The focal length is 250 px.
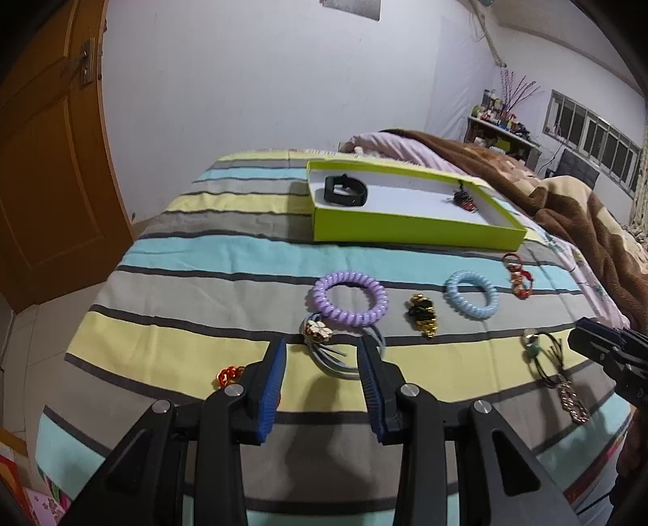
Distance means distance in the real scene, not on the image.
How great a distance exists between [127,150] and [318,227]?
1.19 meters

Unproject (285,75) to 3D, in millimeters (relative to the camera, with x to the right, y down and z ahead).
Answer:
(-172, -1004, 923)

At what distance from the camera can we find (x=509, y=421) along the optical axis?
10.7 centimetres

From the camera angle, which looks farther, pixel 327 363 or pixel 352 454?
pixel 327 363

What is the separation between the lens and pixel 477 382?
132 millimetres

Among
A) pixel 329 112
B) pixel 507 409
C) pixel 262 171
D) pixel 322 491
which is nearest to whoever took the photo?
pixel 322 491

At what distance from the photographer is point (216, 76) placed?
778mm

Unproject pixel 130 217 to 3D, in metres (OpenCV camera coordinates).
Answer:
(-0.971, -0.309, 0.978)

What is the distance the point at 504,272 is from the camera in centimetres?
22.0

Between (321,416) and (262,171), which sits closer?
(321,416)

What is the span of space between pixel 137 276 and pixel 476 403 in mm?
244

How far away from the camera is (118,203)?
0.65 m

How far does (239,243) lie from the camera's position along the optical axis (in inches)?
8.51

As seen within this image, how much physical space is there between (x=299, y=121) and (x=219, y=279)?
1.27 m

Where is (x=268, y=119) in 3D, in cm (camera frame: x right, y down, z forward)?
(-26.1, -80.2, 105.4)

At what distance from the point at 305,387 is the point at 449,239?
20.4 centimetres

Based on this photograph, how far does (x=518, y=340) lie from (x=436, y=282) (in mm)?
93

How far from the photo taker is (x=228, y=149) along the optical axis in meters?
1.06

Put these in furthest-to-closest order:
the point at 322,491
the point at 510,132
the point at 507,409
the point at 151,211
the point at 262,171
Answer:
the point at 510,132, the point at 151,211, the point at 262,171, the point at 507,409, the point at 322,491

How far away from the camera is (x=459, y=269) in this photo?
21.6 cm

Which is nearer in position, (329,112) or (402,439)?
(402,439)

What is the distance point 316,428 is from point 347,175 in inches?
11.51

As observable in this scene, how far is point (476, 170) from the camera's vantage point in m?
0.59
